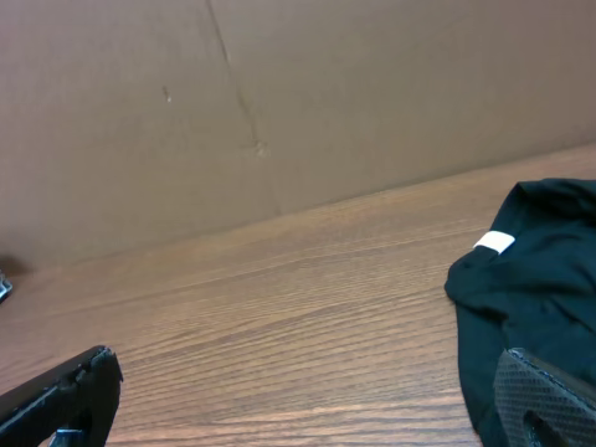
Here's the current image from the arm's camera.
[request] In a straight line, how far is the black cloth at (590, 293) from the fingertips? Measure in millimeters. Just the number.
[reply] 283
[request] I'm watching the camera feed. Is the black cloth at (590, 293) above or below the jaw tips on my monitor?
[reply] above
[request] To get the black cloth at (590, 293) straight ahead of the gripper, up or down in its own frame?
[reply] down
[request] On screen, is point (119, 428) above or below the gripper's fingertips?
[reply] below
